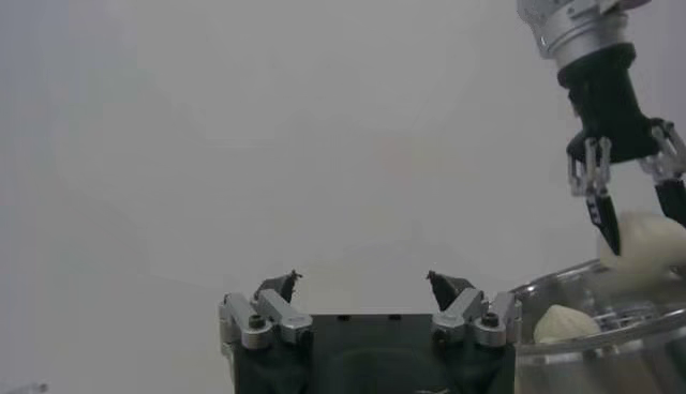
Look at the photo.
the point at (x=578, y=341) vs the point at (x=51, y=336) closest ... point at (x=578, y=341)
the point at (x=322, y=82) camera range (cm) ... 70.7
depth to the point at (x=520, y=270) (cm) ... 69.9
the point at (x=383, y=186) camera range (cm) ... 69.6
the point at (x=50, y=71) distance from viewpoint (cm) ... 64.9
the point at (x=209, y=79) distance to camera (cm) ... 67.9
